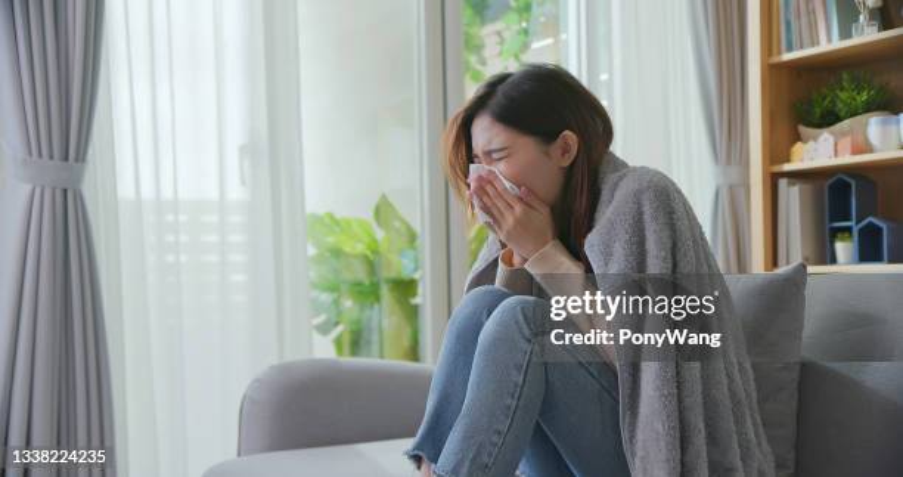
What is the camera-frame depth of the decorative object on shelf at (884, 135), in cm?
252.3
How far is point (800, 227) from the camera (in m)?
2.730
